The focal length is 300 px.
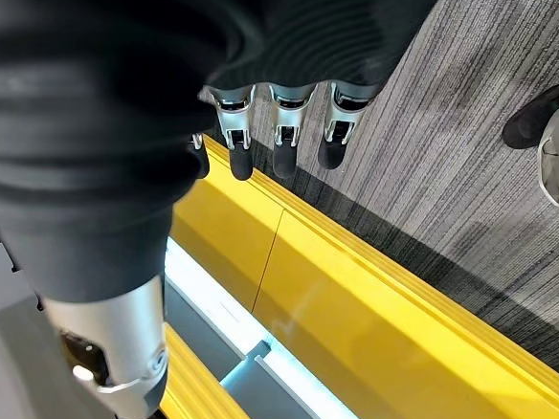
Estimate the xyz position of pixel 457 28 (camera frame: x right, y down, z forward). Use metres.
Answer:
(0.297, -0.303, 0.529)

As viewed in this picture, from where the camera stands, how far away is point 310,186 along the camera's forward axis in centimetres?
83.6

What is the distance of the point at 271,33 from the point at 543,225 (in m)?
0.680

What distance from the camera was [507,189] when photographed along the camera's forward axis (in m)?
0.566

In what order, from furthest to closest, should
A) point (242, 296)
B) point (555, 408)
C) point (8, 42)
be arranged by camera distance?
point (242, 296), point (555, 408), point (8, 42)

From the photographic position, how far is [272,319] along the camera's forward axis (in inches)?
33.07

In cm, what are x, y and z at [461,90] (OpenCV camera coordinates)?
(32.4, -21.1, 55.7)

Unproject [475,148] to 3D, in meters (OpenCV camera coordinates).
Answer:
(0.362, -0.112, 0.576)

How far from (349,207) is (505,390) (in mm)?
465

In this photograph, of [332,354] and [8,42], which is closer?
[8,42]

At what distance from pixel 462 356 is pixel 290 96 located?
0.540 metres

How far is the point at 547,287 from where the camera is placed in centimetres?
57.7

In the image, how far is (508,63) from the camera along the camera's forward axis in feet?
1.658

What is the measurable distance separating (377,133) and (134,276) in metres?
0.683

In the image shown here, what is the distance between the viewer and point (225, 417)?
0.351m

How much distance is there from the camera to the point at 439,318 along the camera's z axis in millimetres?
495

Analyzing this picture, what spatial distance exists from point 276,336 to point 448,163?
0.623 metres

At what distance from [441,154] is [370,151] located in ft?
0.471

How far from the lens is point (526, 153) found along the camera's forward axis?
1.744ft

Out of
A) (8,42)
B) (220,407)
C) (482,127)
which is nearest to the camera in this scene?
(8,42)

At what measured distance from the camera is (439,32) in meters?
0.545

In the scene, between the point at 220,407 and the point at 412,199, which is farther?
the point at 412,199

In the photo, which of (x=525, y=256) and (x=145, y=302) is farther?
(x=525, y=256)
